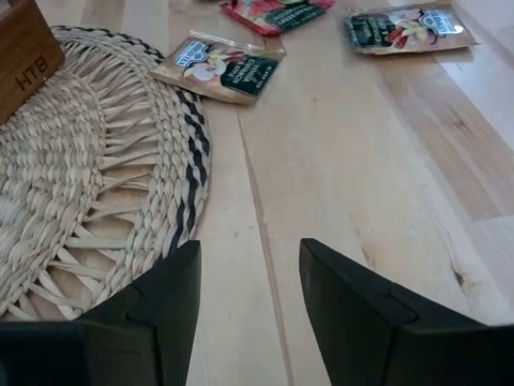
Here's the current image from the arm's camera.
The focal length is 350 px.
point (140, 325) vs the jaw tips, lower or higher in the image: lower
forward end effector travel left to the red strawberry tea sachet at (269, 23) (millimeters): 205
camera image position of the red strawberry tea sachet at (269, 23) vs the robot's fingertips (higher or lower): higher
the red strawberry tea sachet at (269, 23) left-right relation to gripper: right
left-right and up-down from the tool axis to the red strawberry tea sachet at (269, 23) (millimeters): right: 28, up: 91
